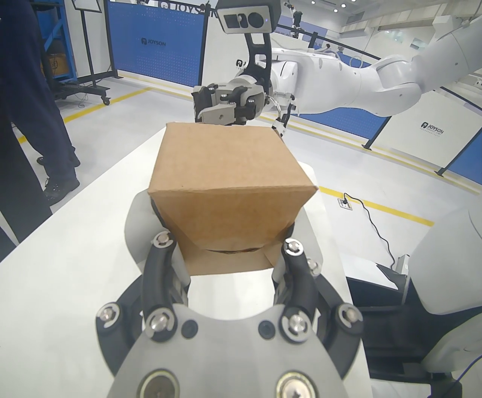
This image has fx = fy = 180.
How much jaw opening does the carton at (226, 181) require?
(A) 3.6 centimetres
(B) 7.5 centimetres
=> (B)
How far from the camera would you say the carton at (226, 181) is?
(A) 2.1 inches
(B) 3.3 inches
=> (B)
